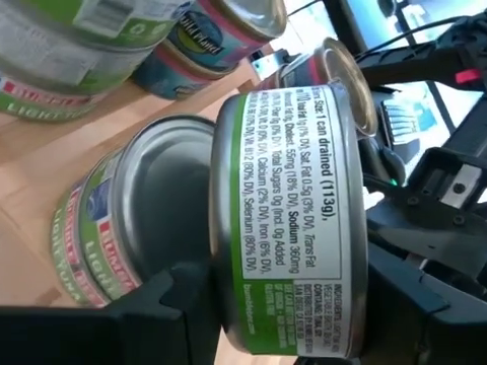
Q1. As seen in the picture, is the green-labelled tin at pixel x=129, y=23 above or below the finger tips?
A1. above

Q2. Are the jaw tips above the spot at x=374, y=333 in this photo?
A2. yes

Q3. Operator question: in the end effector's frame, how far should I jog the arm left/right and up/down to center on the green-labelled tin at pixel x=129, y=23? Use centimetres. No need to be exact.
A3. left by 5, up by 7

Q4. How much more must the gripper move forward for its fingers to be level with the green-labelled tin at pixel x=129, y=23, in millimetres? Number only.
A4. 26

